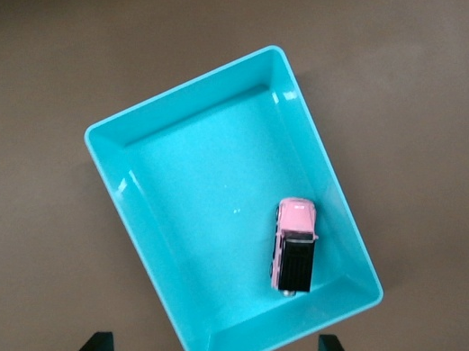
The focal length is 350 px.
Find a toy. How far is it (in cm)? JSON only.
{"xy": [295, 237], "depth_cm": 46.0}
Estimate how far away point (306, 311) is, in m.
0.456
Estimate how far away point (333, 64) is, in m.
0.491
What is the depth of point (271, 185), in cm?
50.0
